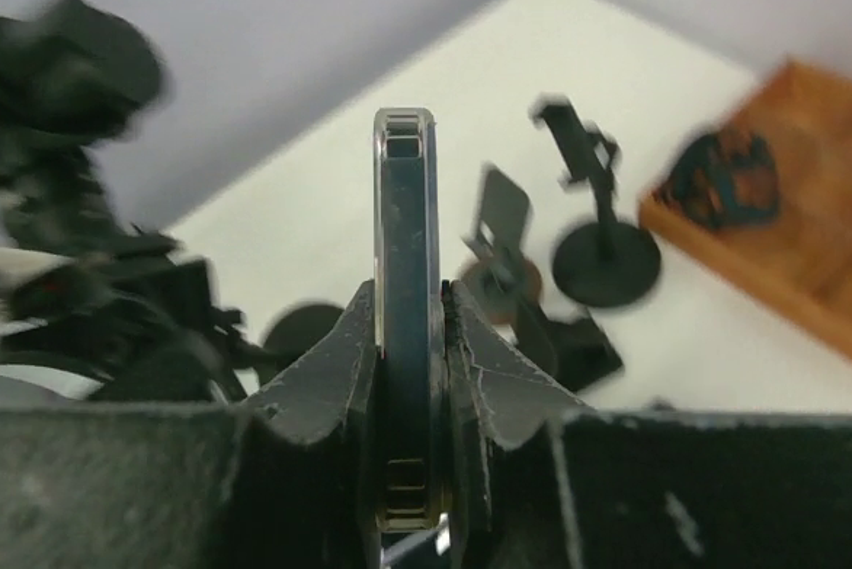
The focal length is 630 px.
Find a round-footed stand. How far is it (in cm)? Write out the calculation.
Pixel: (604, 281)
Opposite edges: (553, 264), (660, 264)
Apparent size = 660 - 553 = 107 px
Physical size ≈ 10.7 cm
Depth = focal length * physical size / apparent size = 630 * 10.7 / 107 = 63.0 cm
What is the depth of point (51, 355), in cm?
32.3
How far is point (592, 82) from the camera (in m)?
0.817
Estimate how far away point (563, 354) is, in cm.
57.4
